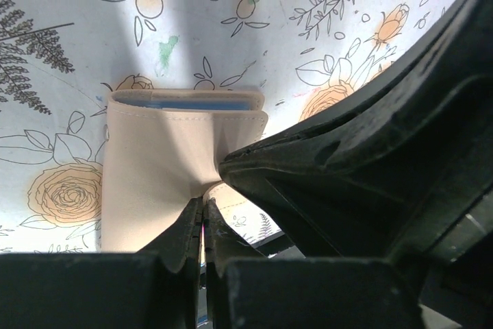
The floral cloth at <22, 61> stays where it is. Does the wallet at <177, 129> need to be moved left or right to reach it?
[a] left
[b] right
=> a
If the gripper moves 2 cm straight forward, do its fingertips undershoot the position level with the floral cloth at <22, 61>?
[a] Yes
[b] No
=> b
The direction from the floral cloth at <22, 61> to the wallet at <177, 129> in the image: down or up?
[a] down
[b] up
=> a
